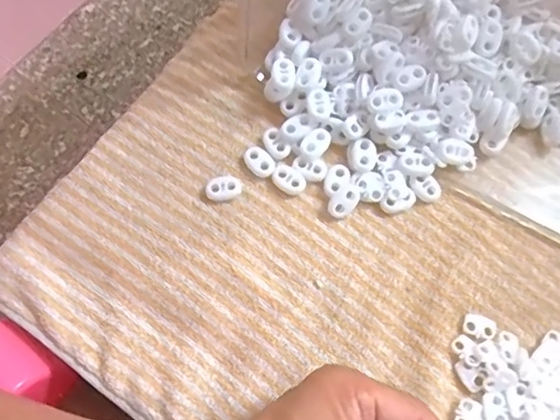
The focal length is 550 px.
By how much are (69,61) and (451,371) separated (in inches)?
35.67

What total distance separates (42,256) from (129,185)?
68 mm

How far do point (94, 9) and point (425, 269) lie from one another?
95.0 cm

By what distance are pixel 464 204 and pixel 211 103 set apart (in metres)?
0.180

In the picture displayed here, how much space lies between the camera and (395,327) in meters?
0.319

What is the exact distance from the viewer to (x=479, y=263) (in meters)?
0.331

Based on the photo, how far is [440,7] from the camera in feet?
1.108

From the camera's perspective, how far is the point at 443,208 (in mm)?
343

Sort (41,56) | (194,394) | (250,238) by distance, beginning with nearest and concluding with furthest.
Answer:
(194,394) → (250,238) → (41,56)

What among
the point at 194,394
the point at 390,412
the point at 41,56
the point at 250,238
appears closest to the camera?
the point at 390,412

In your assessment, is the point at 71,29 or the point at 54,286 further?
the point at 71,29

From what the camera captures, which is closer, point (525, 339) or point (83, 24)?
point (525, 339)

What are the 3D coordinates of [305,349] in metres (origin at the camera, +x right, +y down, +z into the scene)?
(0.015, 0.081, 0.316)

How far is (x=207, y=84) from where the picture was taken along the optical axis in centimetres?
37.8

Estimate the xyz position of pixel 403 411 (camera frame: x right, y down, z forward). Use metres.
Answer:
(0.057, 0.093, 0.250)

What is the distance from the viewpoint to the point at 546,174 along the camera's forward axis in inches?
13.75

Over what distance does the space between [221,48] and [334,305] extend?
0.195m

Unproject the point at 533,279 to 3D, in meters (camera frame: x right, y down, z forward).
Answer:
(0.153, 0.042, 0.328)

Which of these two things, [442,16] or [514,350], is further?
[442,16]

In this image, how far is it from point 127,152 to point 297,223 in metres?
0.123

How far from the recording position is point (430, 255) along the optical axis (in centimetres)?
33.3

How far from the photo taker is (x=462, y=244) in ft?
1.098

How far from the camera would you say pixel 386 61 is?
34.2 cm
